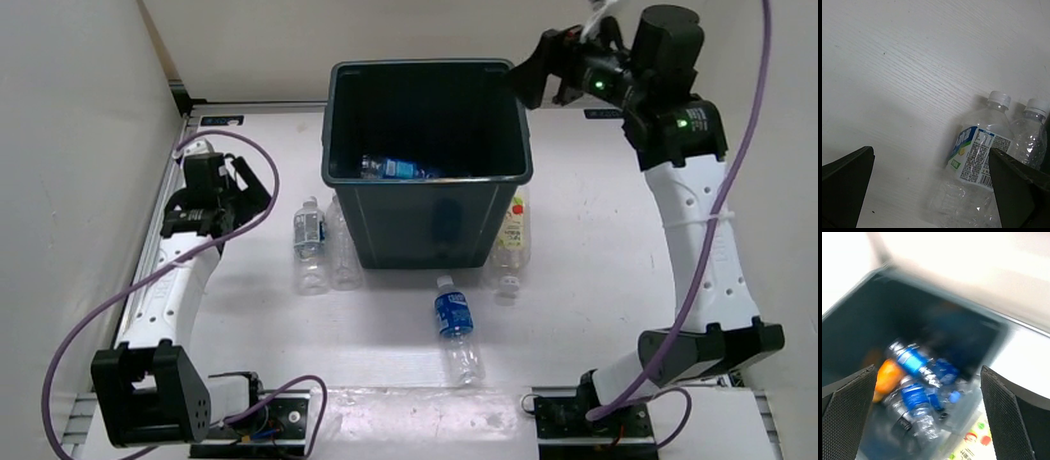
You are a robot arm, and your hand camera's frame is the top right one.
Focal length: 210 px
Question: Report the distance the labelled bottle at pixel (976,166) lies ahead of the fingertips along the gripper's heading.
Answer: 4.5 centimetres

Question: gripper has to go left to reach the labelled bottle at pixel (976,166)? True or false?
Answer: false

